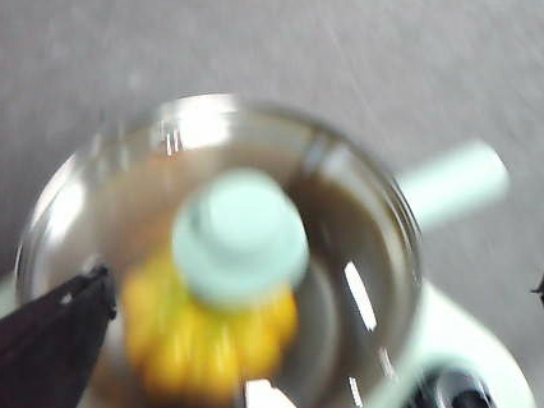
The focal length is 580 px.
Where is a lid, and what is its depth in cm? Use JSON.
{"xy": [253, 237], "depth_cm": 19.6}
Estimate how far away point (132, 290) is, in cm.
22.3
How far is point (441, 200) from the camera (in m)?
0.299
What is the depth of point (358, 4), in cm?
54.2
